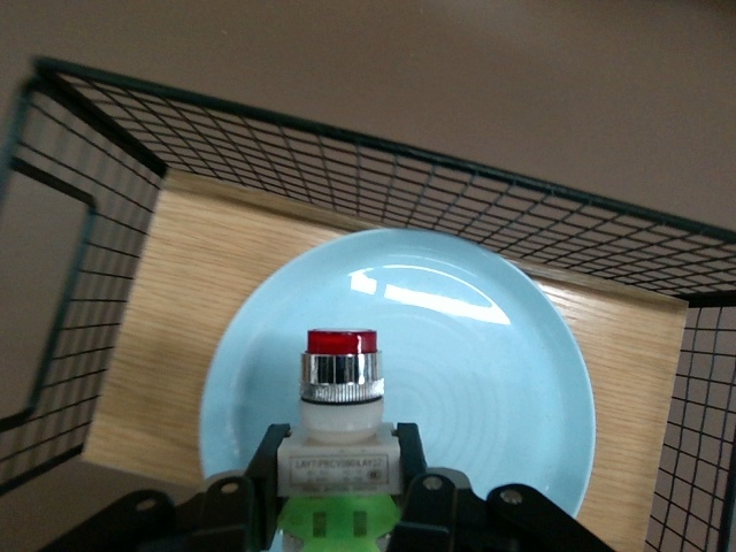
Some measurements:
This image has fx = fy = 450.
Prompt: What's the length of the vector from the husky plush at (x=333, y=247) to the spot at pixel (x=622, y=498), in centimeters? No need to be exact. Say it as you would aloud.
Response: Husky plush not visible

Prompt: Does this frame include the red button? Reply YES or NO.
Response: YES

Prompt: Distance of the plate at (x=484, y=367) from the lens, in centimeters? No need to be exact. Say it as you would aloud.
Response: Twenty-three centimetres

